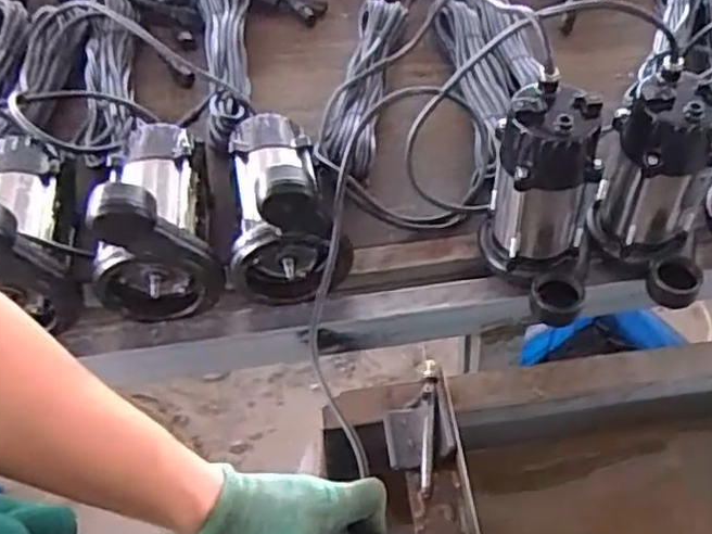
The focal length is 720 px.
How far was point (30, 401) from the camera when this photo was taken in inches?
16.46

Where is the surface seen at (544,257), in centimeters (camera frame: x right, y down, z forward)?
(20.5, -1.0, 76.1)

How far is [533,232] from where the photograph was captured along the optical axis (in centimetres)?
73.5

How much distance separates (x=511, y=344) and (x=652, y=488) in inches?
8.94

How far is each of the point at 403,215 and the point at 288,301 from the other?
0.539 ft

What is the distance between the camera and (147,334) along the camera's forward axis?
761 millimetres

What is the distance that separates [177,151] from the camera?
2.650 ft

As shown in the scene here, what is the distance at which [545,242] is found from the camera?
75.7 cm

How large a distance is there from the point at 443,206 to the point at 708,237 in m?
0.314

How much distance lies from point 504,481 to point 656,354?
0.218 metres

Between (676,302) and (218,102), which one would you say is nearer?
(676,302)

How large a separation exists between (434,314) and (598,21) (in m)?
0.533

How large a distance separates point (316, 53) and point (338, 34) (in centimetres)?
4.4

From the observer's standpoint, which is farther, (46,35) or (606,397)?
(46,35)

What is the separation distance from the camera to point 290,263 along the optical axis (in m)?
0.762

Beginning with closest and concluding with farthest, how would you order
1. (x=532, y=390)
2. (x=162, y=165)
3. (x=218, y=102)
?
(x=532, y=390)
(x=162, y=165)
(x=218, y=102)

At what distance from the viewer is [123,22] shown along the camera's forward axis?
1.010m

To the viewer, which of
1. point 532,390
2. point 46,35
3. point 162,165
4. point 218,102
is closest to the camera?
point 532,390

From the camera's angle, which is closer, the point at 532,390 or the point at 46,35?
the point at 532,390

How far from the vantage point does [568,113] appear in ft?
2.135

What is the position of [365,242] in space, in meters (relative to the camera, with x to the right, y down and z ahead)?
(0.014, -0.026, 0.821)

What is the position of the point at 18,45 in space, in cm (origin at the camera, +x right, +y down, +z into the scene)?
(-42.0, -28.0, 102.1)

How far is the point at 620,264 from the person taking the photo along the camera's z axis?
2.507ft
